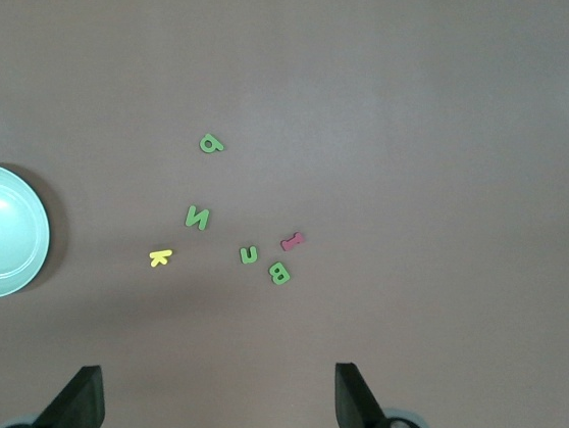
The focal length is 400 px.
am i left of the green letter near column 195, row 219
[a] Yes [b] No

[b]

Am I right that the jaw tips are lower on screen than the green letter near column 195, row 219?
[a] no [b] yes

[b]

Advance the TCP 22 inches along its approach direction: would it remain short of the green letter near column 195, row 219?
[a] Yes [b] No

[b]

